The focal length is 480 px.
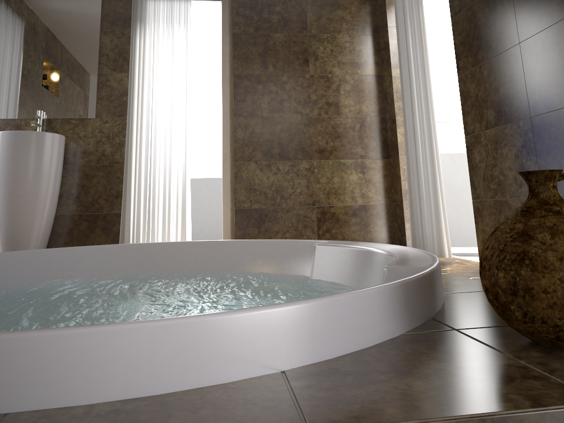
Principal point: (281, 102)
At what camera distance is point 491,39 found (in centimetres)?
247

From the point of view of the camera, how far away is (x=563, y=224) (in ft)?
2.37

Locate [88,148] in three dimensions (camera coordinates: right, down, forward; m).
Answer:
(-1.45, 0.35, 3.58)

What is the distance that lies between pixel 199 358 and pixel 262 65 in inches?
132

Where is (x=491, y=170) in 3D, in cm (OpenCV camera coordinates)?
(109, 36, 248)

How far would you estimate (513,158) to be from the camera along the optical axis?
2290 mm

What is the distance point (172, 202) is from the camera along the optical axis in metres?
3.57

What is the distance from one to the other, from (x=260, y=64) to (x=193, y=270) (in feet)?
6.83

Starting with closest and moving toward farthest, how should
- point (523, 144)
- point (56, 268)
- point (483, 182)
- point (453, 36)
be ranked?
point (56, 268) < point (523, 144) < point (483, 182) < point (453, 36)

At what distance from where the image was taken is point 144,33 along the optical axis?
3.80 metres

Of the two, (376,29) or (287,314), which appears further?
(376,29)

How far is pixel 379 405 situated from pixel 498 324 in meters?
0.45

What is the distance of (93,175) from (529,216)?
3333mm

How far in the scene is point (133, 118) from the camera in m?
3.64

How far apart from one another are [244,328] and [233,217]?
316 centimetres

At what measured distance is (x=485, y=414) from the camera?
0.51 metres

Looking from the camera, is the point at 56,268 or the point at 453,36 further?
the point at 453,36

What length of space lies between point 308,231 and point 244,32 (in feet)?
5.53

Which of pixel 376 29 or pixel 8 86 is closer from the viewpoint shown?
pixel 8 86

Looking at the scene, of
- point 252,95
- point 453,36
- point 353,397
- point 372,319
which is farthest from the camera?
point 252,95

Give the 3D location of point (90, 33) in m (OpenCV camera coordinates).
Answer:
(-1.52, -0.54, 3.77)

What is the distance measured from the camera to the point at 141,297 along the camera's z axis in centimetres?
152

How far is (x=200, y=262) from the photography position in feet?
7.12
